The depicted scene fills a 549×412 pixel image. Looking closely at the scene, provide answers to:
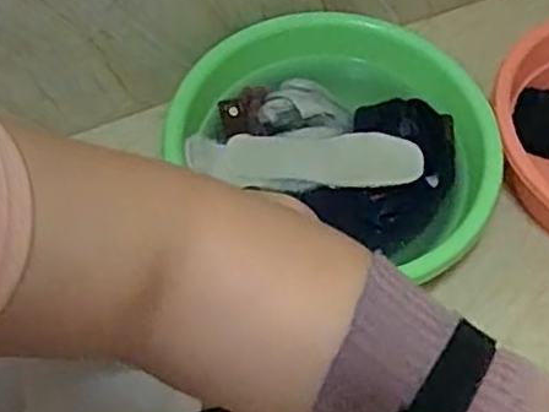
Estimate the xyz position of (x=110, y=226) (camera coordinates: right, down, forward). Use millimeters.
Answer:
(-63, 8, 298)

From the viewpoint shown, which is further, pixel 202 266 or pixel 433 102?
pixel 433 102

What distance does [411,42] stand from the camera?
896mm

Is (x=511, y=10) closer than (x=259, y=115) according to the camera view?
No

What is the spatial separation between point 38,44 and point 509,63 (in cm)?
55.5

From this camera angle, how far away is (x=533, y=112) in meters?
0.952

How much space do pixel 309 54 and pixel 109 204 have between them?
67.2cm

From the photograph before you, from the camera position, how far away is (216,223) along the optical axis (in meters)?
0.319

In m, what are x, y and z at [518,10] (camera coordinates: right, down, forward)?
(0.366, -0.293, 1.118)

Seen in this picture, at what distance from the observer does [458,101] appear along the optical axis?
0.890 metres

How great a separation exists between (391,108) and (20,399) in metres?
0.644

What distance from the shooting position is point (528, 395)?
29.8 centimetres

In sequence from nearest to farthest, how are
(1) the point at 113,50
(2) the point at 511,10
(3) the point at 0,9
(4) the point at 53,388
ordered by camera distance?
(4) the point at 53,388, (3) the point at 0,9, (1) the point at 113,50, (2) the point at 511,10

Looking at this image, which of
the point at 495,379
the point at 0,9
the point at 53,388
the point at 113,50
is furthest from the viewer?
the point at 113,50

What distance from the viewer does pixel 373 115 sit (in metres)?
0.943

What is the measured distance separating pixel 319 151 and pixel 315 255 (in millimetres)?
552

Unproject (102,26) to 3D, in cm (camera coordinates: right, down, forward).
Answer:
(-19.0, -19.9, 85.1)

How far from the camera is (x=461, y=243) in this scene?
2.569ft

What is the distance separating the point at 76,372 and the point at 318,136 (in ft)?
1.858

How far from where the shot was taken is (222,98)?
92.6cm

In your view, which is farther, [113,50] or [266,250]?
[113,50]

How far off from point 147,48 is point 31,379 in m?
0.583

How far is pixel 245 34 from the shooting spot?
92.6 cm
